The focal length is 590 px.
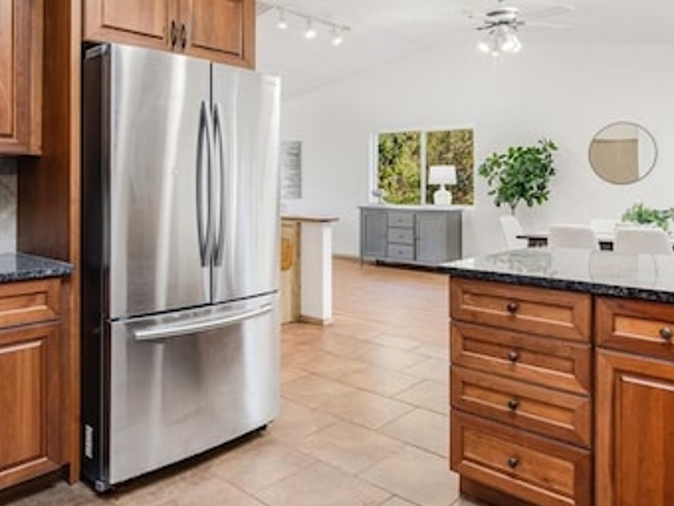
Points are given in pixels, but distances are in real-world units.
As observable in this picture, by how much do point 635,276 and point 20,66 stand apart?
2.49 m

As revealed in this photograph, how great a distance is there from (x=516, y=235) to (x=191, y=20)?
4066 millimetres

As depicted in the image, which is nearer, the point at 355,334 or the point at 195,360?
the point at 195,360

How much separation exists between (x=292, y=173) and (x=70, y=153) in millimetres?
7762

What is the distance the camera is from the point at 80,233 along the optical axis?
2.35m

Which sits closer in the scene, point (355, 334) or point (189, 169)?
point (189, 169)

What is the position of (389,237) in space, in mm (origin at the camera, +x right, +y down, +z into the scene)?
(724, -258, 8471)

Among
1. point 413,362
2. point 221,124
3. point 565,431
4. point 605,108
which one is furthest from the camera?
point 605,108

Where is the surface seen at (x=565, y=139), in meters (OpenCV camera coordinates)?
(2.74, -1.39, 7.19)

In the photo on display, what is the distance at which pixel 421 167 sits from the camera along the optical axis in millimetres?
8561

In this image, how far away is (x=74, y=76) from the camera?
2259 mm

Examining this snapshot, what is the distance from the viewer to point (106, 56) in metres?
2.17

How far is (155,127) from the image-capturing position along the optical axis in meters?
2.32

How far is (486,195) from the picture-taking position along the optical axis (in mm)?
7926

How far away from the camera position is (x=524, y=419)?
2.22 m

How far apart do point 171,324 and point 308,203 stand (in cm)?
744

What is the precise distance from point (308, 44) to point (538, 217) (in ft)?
11.6

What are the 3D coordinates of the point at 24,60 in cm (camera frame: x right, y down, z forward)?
(-132, -81, 236)

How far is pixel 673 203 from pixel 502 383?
5378mm

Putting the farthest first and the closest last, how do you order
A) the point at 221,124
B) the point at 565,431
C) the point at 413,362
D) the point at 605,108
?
the point at 605,108 → the point at 413,362 → the point at 221,124 → the point at 565,431

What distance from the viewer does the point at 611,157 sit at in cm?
690

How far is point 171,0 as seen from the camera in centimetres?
253

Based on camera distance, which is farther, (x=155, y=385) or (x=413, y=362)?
(x=413, y=362)
